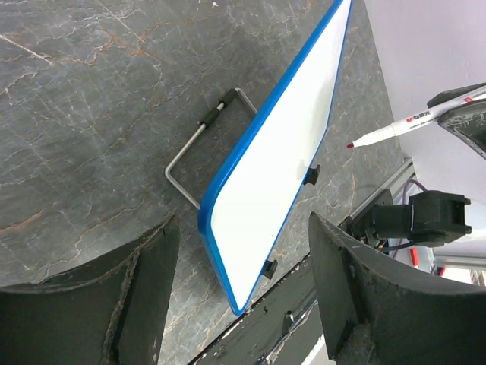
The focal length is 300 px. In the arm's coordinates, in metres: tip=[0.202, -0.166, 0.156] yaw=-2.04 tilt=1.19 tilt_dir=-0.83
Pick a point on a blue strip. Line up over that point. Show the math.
Blue strip: pixel (213, 190)
Where the gripper would land: (222, 223)
Error right in the picture ~ -0.015 m
Error up in the picture ~ 0.015 m
Picture right, in the arm's axes = (cos(yaw), sin(yaw)) = (cos(-2.04), sin(-2.04)) = (-0.452, -0.892)
Picture up, in the arm's axes = (-sin(yaw), cos(yaw)) = (0.892, -0.452)
Move = error right * picture right + error up * picture up = -0.015 * (-0.452, -0.892) + 0.015 * (0.892, -0.452) = (0.020, 0.007) m
Goal = tip + move = (0.202, -0.166) + (0.020, 0.007) = (0.222, -0.159) m
Length of the move = sqrt(0.020**2 + 0.007**2) = 0.021 m
Lined up before the move (within 0.02 m)? 0.021 >= 0.02, so no
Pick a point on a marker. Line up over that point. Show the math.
Marker: pixel (424, 118)
Where the gripper would land: (222, 223)
Error right in the picture ~ 0.121 m
Error up in the picture ~ 0.073 m
Picture right, in the arm's axes = (cos(yaw), sin(yaw)) = (cos(-2.04), sin(-2.04)) = (-0.452, -0.892)
Picture up, in the arm's axes = (-sin(yaw), cos(yaw)) = (0.892, -0.452)
Move = error right * picture right + error up * picture up = 0.121 * (-0.452, -0.892) + 0.073 * (0.892, -0.452) = (0.010, -0.141) m
Goal = tip + move = (0.202, -0.166) + (0.010, -0.141) = (0.212, -0.307) m
Length of the move = sqrt(0.010**2 + (-0.141)**2) = 0.141 m
Lined up before the move (within 0.02 m)? 0.141 >= 0.02, so no
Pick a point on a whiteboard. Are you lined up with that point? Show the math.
Whiteboard: pixel (248, 199)
Where the gripper would land: (222, 223)
Error right in the picture ~ 0.035 m
Error up in the picture ~ 0.018 m
Picture right, in the arm's axes = (cos(yaw), sin(yaw)) = (cos(-2.04), sin(-2.04)) = (-0.452, -0.892)
Picture up, in the arm's axes = (-sin(yaw), cos(yaw)) = (0.892, -0.452)
Move = error right * picture right + error up * picture up = 0.035 * (-0.452, -0.892) + 0.018 * (0.892, -0.452) = (0.000, -0.039) m
Goal = tip + move = (0.202, -0.166) + (0.000, -0.039) = (0.202, -0.205) m
Length of the move = sqrt(0.000**2 + (-0.039)**2) = 0.039 m
Lined up (within 0.02 m)? 0.039 >= 0.02, so no
